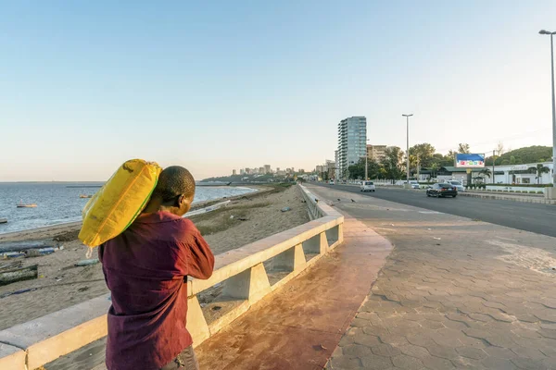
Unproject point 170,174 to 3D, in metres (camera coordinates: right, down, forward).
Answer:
(-0.54, -0.05, 1.72)

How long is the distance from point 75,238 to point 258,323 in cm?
2193

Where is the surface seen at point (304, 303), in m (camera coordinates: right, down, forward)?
(0.32, 1.45, 4.14)

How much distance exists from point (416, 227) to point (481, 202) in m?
16.2

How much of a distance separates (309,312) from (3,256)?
18067mm

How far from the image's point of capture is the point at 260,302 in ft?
13.5

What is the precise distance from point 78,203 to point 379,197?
63533 mm

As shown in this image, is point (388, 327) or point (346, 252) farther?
point (346, 252)

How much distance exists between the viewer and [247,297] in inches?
155

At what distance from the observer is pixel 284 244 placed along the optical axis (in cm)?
464

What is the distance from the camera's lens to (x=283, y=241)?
468 centimetres

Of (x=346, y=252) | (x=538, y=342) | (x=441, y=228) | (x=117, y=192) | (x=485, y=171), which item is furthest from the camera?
(x=485, y=171)

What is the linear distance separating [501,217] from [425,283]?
11.8m

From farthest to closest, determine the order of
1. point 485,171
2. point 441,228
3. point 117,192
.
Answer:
point 485,171, point 441,228, point 117,192

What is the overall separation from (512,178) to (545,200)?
46.9 metres

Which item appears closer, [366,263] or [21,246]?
[366,263]

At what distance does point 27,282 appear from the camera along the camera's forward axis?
11.2m

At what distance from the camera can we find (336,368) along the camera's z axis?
275 centimetres

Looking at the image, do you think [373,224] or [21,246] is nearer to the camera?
[373,224]

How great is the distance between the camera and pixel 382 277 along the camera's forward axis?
5277mm

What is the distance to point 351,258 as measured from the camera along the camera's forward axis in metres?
6.48

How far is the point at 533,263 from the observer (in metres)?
6.18

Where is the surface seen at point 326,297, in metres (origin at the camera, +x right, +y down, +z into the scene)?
(0.62, 1.44, 4.36)
